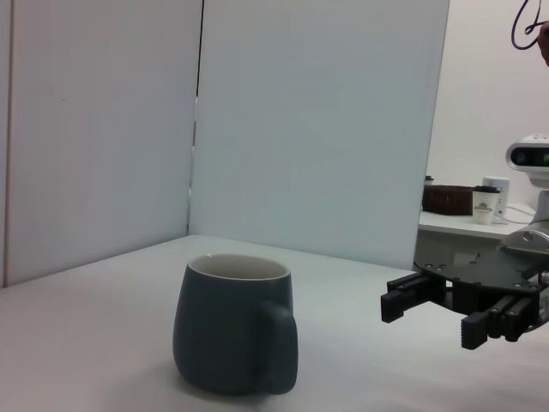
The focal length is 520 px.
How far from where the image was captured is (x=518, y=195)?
197.8cm

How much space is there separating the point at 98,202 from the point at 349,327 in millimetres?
369

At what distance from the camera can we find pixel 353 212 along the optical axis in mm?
859

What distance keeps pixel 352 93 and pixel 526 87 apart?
4.547ft

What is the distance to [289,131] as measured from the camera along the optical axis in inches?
34.75

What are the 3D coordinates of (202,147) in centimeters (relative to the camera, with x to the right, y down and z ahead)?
(-11.8, -11.0, 93.9)

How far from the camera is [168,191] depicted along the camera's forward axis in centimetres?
87.2

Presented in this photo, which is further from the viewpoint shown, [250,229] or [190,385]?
[250,229]

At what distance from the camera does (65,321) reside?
0.491 meters

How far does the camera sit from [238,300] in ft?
1.204

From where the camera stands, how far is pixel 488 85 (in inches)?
77.70

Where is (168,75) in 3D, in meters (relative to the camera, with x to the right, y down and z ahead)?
(-0.158, -0.209, 0.826)

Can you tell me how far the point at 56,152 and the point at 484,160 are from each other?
1762mm

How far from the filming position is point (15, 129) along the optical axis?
54.7 centimetres

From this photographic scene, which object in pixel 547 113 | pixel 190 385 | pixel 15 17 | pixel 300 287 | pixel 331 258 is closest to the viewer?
pixel 190 385

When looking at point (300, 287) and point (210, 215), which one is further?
point (210, 215)

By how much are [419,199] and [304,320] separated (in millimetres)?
355

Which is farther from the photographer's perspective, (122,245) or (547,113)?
(547,113)

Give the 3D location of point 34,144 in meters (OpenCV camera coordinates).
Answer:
(-0.256, -0.070, 0.577)

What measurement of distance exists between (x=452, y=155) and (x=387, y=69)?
1336 mm

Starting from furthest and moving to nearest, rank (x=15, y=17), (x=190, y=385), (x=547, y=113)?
(x=547, y=113) → (x=15, y=17) → (x=190, y=385)

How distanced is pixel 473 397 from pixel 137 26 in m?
0.616

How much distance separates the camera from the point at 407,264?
838 millimetres
